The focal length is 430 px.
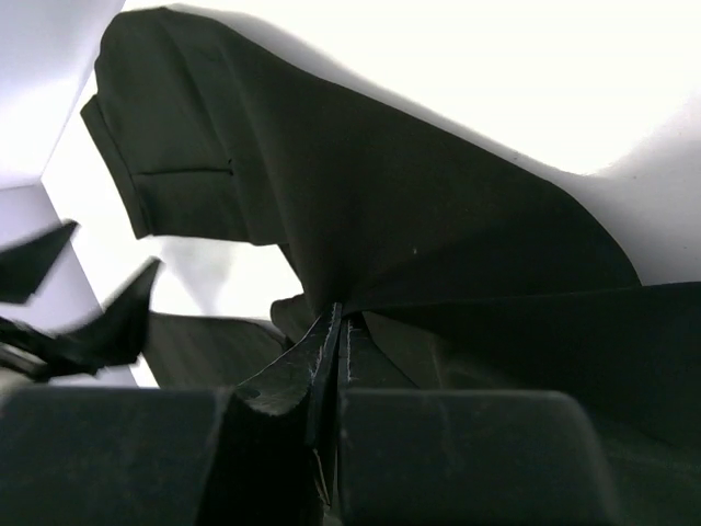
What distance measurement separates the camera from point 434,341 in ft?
0.572

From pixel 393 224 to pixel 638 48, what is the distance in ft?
0.314

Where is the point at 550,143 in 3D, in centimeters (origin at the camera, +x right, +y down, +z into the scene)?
(5.6, -3.4, 12.6)

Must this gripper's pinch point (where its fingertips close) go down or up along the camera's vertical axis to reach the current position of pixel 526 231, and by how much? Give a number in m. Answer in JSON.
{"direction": "up", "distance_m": 0.028}

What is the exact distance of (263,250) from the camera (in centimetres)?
26.2

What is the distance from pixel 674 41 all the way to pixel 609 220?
1.82 inches

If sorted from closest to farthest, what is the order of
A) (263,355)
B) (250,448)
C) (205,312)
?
(250,448)
(263,355)
(205,312)

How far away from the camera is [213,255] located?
1.026 feet

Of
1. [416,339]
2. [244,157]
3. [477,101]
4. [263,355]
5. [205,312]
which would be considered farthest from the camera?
[205,312]

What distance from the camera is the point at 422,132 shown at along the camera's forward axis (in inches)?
6.10

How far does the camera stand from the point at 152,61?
259 mm

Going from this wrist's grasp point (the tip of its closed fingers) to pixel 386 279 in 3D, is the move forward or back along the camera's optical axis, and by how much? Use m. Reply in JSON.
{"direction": "forward", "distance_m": 0.029}

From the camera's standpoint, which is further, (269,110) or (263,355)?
(263,355)

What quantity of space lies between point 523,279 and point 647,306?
0.037m

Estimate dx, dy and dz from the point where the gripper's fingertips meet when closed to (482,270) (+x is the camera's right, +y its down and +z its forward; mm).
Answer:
(49, -15, 4)

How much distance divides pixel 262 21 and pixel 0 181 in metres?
0.576

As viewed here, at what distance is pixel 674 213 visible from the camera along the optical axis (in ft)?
0.365

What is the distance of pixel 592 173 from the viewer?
122 millimetres

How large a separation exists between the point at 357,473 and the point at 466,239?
0.132 metres

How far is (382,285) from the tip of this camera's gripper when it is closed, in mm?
34

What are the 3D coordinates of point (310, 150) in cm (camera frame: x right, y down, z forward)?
(-2.2, -4.7, 18.6)

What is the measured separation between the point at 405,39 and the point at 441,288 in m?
0.090

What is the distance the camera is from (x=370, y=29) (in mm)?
154

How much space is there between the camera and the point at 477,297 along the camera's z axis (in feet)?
0.518

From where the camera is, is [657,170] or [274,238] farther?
[274,238]

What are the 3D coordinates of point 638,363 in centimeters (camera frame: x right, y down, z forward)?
(8.3, 3.1, 12.6)
